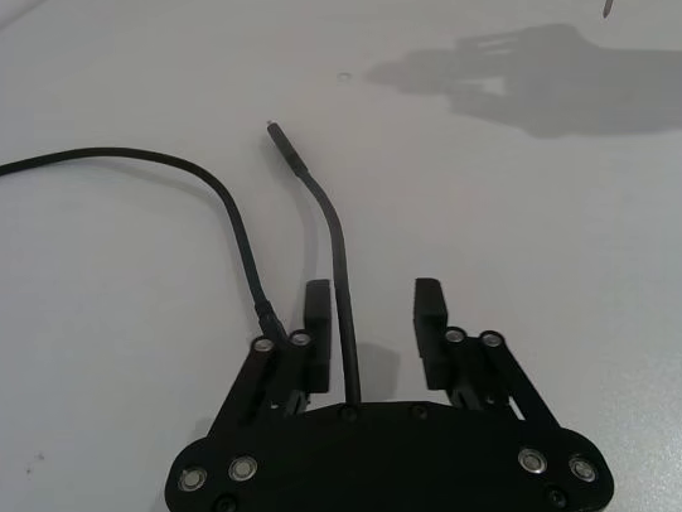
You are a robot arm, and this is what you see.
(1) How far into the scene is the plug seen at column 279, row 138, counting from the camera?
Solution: about 25.0 cm
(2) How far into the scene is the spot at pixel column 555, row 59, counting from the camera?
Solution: about 27.5 cm
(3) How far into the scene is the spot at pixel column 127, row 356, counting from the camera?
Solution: about 19.6 cm
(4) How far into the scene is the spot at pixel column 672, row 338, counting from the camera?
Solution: about 17.6 cm
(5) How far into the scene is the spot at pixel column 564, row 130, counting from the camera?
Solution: about 24.2 cm
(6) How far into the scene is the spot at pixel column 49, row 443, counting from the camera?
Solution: about 17.8 cm
